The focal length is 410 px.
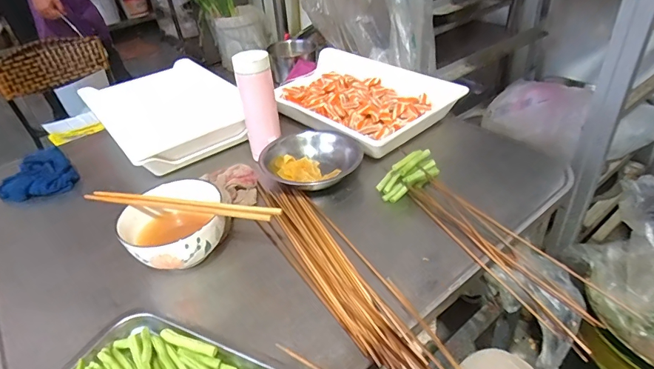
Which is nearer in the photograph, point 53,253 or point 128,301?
point 128,301

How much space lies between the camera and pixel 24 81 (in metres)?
1.386

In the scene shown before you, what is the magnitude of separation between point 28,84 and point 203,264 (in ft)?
4.156

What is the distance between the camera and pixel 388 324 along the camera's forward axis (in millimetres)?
440

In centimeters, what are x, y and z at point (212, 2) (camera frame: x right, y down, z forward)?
(-66.6, -105.9, 240.6)

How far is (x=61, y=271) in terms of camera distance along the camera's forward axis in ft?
1.823

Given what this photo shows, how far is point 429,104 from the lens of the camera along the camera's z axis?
81.9cm

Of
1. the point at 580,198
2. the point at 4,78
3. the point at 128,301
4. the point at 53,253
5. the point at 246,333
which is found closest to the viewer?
the point at 246,333

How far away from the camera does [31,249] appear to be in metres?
0.596

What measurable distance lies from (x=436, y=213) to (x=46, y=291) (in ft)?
1.723

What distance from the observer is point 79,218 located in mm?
652

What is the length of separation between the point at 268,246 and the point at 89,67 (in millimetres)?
1341

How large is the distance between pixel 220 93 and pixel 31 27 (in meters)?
1.339

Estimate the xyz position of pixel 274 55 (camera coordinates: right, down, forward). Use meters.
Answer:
(-0.130, -0.315, 1.012)

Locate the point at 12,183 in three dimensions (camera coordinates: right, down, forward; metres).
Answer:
(-0.541, -0.002, 0.709)

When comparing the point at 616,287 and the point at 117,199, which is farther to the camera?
the point at 616,287

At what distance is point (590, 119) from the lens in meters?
0.734

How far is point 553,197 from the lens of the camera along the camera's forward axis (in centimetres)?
59.9

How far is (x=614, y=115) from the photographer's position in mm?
707

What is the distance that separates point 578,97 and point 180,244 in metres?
0.887

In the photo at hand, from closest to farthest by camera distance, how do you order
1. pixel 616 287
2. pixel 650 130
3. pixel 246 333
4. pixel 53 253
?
pixel 246 333, pixel 53 253, pixel 616 287, pixel 650 130

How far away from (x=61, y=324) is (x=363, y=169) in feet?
1.584

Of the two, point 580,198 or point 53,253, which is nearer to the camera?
point 53,253
